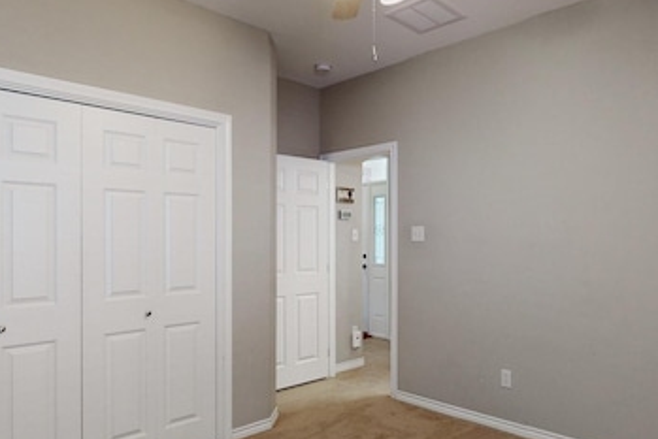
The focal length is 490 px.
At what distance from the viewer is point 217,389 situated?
126 inches

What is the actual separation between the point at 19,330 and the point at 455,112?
3020mm

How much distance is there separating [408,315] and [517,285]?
996 mm

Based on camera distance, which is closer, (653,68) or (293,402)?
(653,68)

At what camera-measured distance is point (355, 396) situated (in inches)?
158

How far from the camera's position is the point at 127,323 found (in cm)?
290

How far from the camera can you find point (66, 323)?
2.70 metres

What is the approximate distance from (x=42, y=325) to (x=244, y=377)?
1247 millimetres

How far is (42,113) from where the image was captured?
270 cm

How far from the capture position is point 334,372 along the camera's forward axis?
4.70 meters

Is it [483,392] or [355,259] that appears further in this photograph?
[355,259]

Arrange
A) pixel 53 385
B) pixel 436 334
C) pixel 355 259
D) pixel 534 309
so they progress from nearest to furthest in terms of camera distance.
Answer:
pixel 53 385, pixel 534 309, pixel 436 334, pixel 355 259

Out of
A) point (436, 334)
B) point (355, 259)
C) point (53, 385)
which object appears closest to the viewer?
point (53, 385)

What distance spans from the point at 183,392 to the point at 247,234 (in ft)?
3.56

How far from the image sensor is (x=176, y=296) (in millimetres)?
3101

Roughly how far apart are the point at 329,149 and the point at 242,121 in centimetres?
140

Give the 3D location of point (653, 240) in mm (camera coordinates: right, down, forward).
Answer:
(1829, 119, 2615)

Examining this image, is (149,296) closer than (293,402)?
Yes

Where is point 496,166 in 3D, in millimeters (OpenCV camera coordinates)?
(1187, -357, 3391)

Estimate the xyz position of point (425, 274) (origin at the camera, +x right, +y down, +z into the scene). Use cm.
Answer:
(78, 44, 382)

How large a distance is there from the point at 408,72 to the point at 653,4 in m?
1.75

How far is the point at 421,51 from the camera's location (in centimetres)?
386

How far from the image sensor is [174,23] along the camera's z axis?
124 inches
